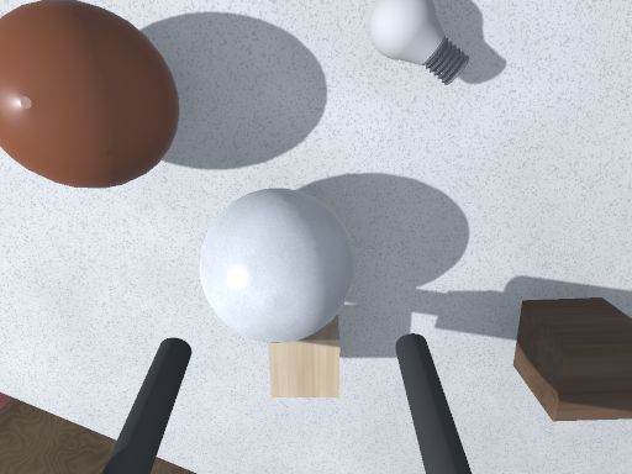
When the block at 307,364 and the bulb at 415,37 are compared by camera distance, the farther is the block.
Checking the ball at 277,266 against the cube at 577,358, the one with less depth is the ball.
The depth of point 519,282 is 21.2 centimeters.
Point 45,253 has a depth from the camera of 20.9 centimeters.
Measured from the camera, point 600,310 is 20.2 centimeters away.
The distance from the camera to point 154,79 comes out to 13.9 centimeters.
From the ball at 277,266 to the bulb at 415,37 it is 10.1 centimeters.
